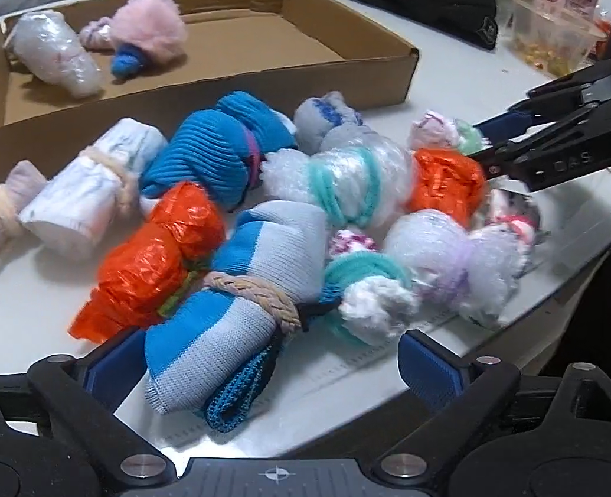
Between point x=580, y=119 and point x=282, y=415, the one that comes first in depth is point x=282, y=415.
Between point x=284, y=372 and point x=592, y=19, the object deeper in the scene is point x=592, y=19.
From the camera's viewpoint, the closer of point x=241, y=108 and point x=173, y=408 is point x=173, y=408.
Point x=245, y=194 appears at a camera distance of 0.225 m.
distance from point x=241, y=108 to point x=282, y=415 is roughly 0.154 m
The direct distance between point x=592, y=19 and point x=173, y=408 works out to 0.756 m.
